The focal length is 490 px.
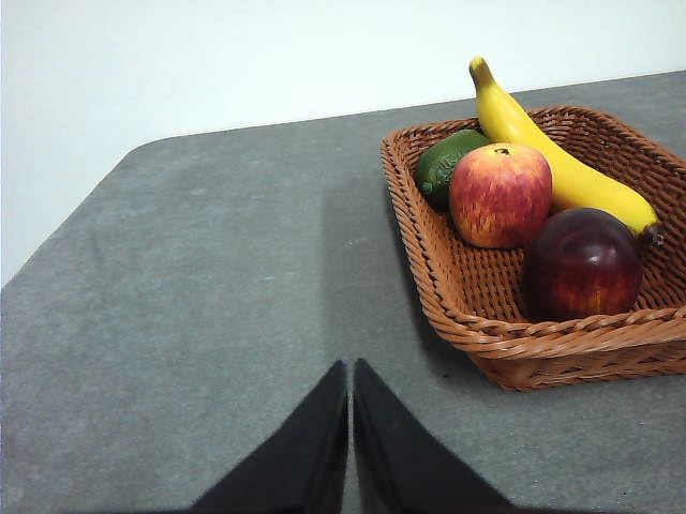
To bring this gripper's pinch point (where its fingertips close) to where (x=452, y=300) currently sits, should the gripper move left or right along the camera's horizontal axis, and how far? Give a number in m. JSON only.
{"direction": "right", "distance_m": 0.048}

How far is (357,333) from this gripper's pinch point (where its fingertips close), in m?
0.186

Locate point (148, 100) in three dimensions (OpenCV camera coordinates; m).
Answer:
(-0.276, -0.215, 0.668)

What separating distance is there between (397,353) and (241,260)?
0.553ft

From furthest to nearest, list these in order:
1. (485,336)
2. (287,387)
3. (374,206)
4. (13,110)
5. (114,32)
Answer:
(13,110) → (114,32) → (374,206) → (287,387) → (485,336)

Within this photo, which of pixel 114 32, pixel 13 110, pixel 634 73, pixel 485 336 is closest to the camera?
pixel 485 336

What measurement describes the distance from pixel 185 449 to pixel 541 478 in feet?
0.564

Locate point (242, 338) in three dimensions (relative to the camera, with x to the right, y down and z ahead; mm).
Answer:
(-70, 53, 316)

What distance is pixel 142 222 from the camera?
1.571 feet

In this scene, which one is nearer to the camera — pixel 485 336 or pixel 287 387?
pixel 485 336

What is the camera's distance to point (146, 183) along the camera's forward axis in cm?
56.9

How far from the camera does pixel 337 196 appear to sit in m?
0.482

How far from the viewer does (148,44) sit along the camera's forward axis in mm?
630

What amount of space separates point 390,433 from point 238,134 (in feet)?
2.156

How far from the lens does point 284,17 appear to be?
24.61 inches

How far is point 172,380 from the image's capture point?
292mm

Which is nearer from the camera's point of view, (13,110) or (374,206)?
(374,206)

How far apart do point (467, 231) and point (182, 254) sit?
0.238m

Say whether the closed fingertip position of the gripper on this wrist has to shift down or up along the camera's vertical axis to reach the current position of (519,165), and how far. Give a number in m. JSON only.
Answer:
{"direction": "up", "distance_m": 0.090}

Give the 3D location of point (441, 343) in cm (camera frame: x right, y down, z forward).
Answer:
(5.4, 5.2, 29.3)

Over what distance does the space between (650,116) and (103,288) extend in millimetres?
603

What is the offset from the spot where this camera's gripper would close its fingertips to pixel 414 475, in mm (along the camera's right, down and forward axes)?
(8, 3, -50)

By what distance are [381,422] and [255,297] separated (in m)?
0.275

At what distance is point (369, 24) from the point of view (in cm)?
63.8

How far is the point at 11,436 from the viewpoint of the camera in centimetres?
26.9

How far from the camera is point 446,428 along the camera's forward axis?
0.796 ft

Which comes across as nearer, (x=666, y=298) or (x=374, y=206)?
(x=666, y=298)
